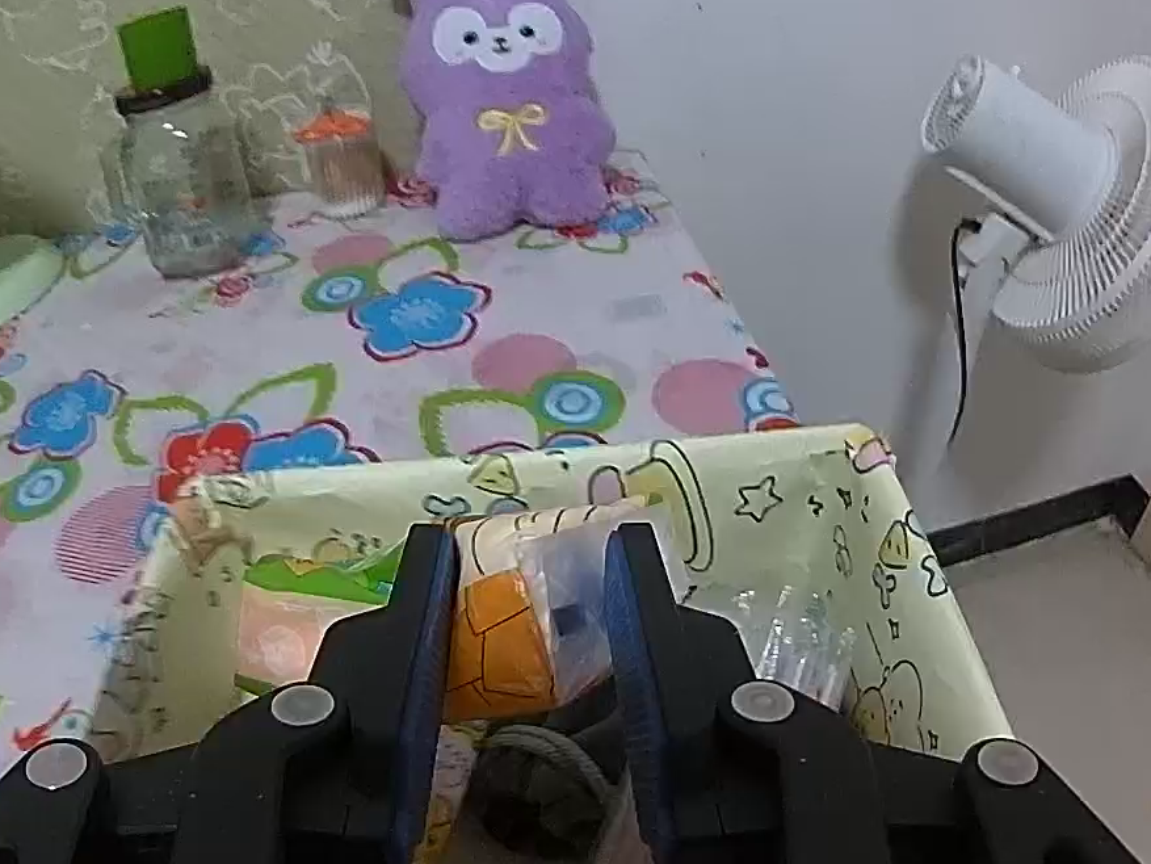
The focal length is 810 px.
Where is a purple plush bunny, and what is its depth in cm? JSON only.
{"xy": [494, 53], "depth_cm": 53.7}
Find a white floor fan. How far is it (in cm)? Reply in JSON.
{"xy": [1107, 225], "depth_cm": 51.6}
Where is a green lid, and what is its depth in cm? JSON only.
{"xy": [158, 47], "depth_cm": 47.7}
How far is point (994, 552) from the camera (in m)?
1.148
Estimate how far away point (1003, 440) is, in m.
0.987
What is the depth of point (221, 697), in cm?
20.2
